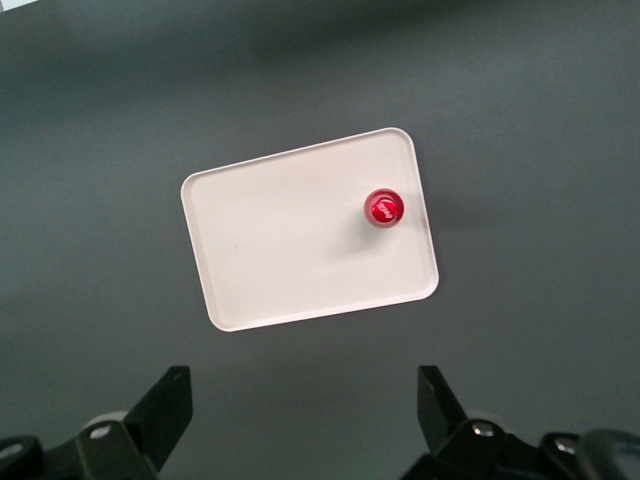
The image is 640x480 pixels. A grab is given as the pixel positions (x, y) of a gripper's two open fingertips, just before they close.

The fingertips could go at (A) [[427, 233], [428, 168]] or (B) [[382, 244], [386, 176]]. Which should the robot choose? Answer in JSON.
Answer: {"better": "B", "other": "misses"}

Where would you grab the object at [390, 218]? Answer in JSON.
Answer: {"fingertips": [[378, 236], [391, 184]]}

